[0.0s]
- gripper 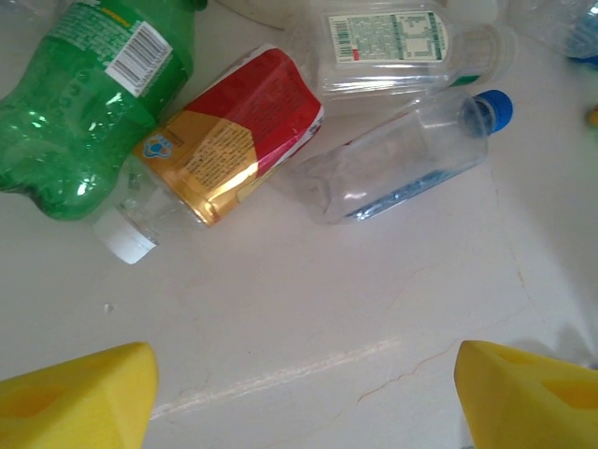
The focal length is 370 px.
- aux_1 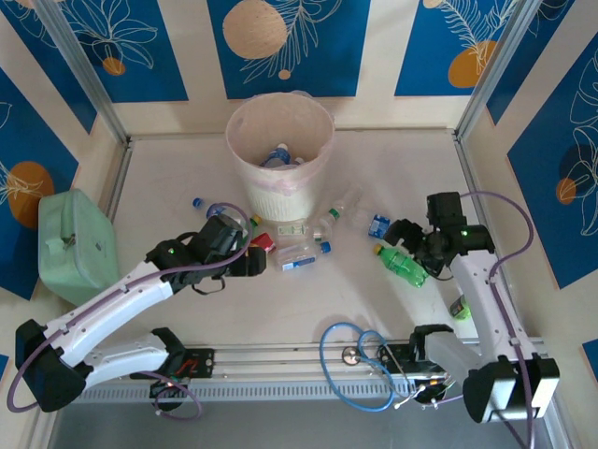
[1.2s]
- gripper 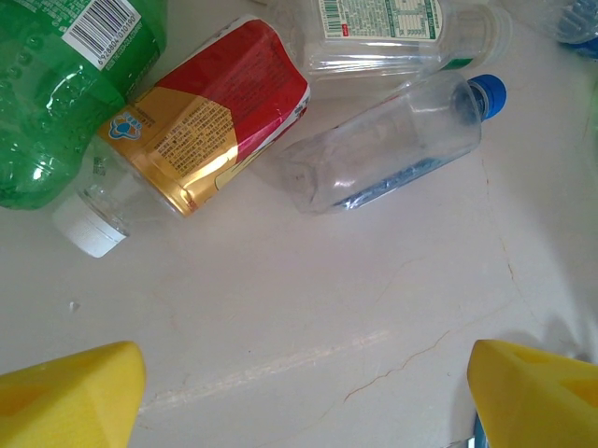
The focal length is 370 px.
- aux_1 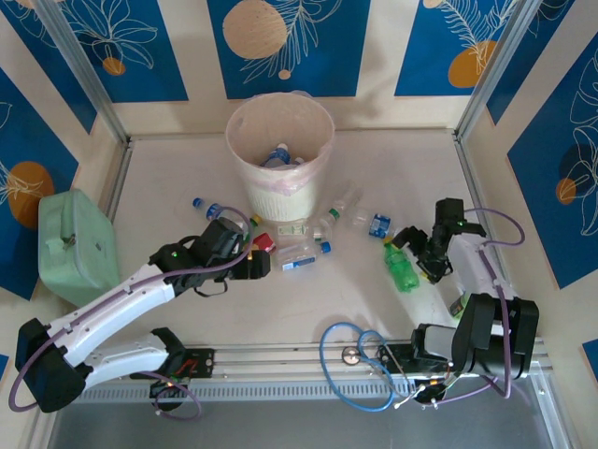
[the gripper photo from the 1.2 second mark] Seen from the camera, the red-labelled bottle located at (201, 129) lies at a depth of 16.0 cm.
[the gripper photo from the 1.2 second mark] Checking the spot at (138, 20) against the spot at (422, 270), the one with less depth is the spot at (138, 20).
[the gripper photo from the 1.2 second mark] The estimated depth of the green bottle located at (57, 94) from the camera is 14.5 cm.
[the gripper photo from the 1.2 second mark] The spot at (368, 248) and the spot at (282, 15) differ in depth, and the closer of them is the spot at (282, 15).
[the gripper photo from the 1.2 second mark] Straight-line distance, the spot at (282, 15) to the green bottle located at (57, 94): 11.5 cm.
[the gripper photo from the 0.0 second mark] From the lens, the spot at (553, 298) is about 31.5 cm away.
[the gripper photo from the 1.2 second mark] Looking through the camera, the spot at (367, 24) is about 18.9 cm away.
